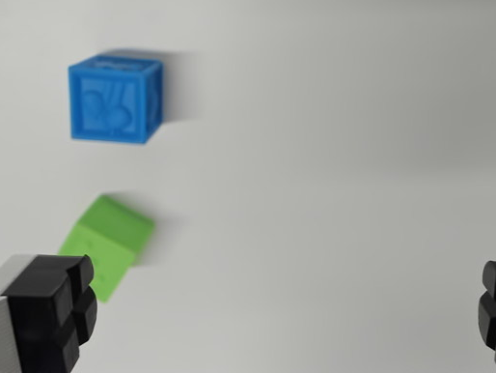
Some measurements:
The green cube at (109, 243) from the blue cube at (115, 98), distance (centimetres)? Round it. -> approximately 12 cm
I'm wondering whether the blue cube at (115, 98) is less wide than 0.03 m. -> no
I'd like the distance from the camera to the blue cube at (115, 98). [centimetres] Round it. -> approximately 36 cm
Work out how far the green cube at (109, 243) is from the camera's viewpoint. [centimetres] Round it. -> approximately 39 cm
